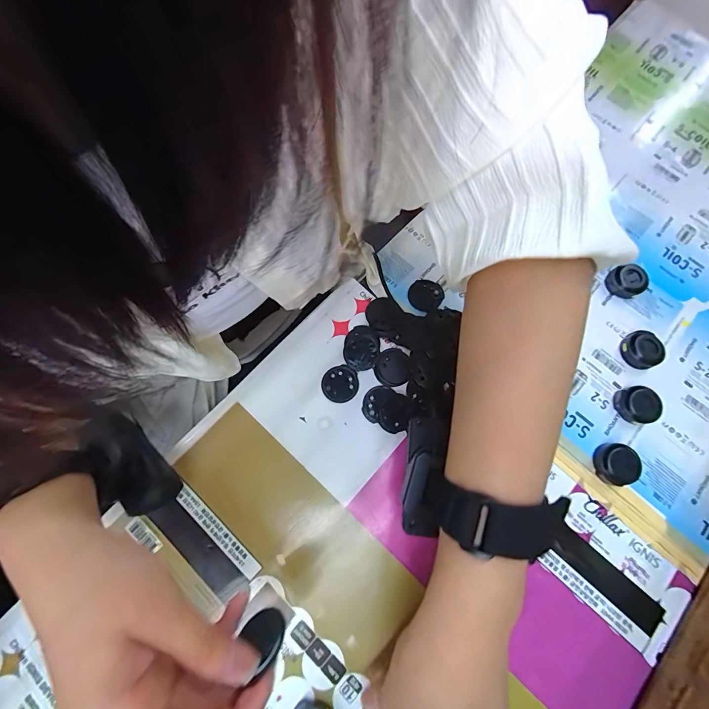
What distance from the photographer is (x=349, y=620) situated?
0.252 metres

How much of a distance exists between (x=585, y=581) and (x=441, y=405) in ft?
0.514

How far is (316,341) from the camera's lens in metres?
0.305

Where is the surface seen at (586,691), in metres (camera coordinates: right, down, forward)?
(0.153, 0.224, 0.240)

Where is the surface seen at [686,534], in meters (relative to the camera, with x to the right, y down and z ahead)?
(0.248, 0.134, 0.270)

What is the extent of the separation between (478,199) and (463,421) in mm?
112

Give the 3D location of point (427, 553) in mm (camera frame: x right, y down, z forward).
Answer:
(52, 141, 258)

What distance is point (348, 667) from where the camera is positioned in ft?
0.791

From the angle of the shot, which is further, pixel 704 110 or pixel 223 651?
pixel 704 110

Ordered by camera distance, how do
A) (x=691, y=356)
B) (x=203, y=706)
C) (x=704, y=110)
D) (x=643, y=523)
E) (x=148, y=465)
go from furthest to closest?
(x=704, y=110), (x=691, y=356), (x=643, y=523), (x=148, y=465), (x=203, y=706)

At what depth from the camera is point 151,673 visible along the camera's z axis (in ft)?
0.459

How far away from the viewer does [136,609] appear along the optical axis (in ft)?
0.488

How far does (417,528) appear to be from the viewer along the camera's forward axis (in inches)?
8.62

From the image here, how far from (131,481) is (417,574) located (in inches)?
7.93

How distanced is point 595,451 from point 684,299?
0.170 metres

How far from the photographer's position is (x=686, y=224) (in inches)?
13.70

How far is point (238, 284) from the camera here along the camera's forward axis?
0.813 ft

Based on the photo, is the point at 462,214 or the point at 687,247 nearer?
the point at 462,214

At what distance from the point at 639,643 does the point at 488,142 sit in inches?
13.04

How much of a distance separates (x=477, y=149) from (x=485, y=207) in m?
0.029

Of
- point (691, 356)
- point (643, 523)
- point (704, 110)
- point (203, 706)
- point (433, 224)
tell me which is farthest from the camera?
point (704, 110)

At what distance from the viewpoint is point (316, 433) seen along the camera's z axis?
284mm

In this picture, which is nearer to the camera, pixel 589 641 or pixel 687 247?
pixel 589 641
